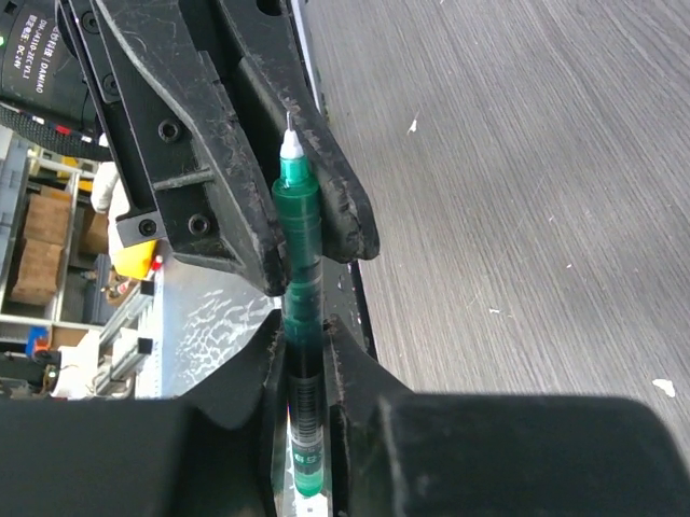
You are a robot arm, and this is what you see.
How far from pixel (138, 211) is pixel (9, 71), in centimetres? Approximately 10 centimetres.
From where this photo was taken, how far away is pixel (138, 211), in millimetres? The depth is 155 millimetres.
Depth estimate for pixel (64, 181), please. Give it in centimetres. That's 399 centimetres.
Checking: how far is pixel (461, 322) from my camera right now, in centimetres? About 35 centimetres from the camera.
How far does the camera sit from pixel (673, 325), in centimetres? It's roughly 25 centimetres from the lens.
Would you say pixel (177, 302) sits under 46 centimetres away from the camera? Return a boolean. false
